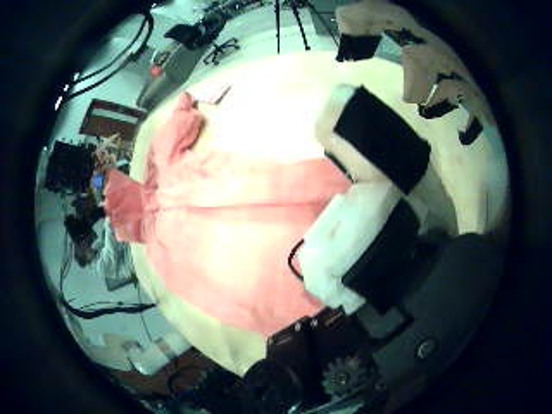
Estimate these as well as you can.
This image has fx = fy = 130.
Question: Which one is deeper in the image, pixel (x=197, y=163) or pixel (x=256, y=161)?
Answer: Pixel (x=197, y=163)

Question: Estimate the real-world distance between pixel (x=173, y=140) and pixel (x=282, y=128). Report lengths in m.
Answer: Roughly 0.168 meters

Question: Camera distance of pixel (x=282, y=128)? Report lengths in m.
Answer: Roughly 0.125 meters

